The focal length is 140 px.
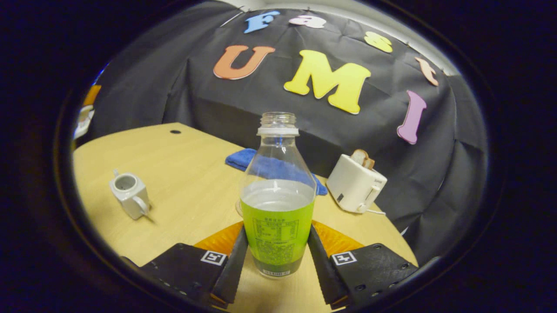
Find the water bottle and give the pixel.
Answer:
(277,204)

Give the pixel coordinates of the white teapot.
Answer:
[129, 194]

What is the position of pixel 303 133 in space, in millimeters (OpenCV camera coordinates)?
(95, -126, 563)

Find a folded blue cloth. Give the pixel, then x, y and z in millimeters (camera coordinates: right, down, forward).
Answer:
(243,158), at (-117, -4, 439)

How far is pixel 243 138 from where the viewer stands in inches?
24.90

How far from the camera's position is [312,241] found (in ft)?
0.324

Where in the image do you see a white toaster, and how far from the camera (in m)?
(355,182), 0.360 m

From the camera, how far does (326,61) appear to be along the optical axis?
0.473 m

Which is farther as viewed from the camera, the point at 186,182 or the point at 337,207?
the point at 337,207

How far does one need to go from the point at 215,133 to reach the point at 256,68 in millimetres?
436

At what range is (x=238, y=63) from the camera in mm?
549

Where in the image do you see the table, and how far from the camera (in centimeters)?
[187,191], 23.7 centimeters

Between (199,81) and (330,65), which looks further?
(199,81)

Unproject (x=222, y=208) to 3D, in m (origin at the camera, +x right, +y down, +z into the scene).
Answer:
(-0.112, 0.106, 0.239)

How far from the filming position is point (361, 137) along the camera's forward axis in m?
0.511

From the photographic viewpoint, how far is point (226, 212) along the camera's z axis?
0.230 metres

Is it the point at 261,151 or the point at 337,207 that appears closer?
the point at 261,151

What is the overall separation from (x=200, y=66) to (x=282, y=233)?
3.293ft

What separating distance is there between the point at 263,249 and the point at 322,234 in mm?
53

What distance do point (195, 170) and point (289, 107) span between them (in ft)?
1.498

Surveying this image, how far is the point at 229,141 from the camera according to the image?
25.80 inches

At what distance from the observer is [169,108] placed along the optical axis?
68.7cm
